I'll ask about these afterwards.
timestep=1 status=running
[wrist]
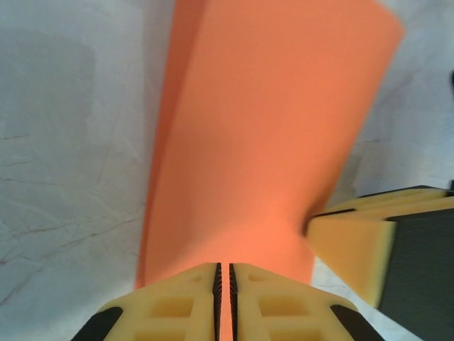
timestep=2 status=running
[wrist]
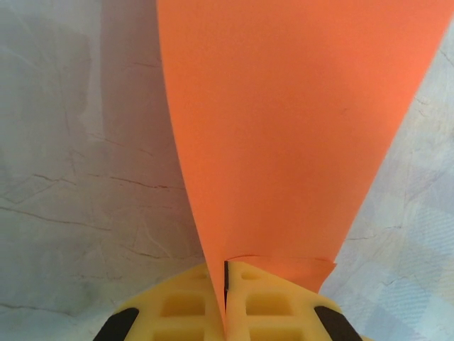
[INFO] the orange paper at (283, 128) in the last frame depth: 11 centimeters.
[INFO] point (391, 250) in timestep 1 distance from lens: 10 centimeters.
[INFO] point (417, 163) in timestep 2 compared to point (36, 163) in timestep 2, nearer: Point (36, 163) in timestep 2.
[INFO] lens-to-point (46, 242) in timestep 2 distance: 7 centimeters.
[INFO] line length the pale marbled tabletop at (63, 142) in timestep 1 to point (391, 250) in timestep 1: 12 centimeters.
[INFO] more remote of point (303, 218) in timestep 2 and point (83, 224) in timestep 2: Point (303, 218) in timestep 2.
